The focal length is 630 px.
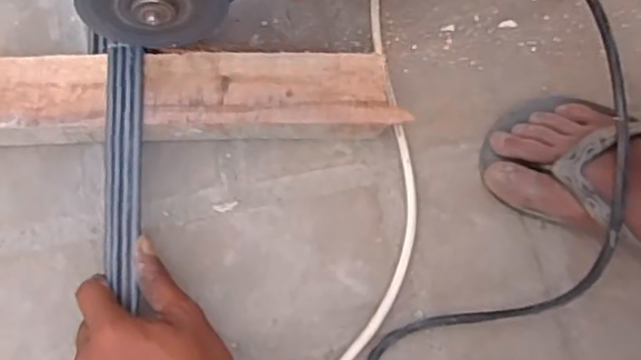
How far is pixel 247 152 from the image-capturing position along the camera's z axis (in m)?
0.490

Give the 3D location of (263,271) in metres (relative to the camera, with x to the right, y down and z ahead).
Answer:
(-0.043, 0.067, 0.470)

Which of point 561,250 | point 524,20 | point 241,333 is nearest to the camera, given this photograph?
point 241,333

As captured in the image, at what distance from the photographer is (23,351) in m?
0.433

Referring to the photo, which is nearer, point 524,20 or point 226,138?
point 226,138

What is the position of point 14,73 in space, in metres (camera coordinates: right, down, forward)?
(-0.225, -0.078, 0.439)

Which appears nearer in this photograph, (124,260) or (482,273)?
(124,260)

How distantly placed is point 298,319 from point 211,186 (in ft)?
0.385

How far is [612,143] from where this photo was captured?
0.484m

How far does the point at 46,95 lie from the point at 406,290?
0.301 m

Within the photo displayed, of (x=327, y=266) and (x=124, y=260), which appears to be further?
(x=327, y=266)

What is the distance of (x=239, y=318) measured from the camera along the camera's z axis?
1.515 feet

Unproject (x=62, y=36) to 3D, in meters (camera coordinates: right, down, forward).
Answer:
(-0.215, -0.120, 0.499)

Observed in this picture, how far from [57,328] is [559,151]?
1.271 ft

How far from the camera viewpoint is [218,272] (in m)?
0.467

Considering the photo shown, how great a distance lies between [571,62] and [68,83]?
41.3cm

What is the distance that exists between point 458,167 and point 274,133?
147 mm

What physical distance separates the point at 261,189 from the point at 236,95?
7.7 centimetres

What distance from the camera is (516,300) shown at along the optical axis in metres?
0.488

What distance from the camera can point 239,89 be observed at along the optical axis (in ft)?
1.506

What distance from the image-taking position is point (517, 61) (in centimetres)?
54.9

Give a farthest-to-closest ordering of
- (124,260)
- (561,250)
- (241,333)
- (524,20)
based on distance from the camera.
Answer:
(524,20), (561,250), (241,333), (124,260)

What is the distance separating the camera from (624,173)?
18.35 inches
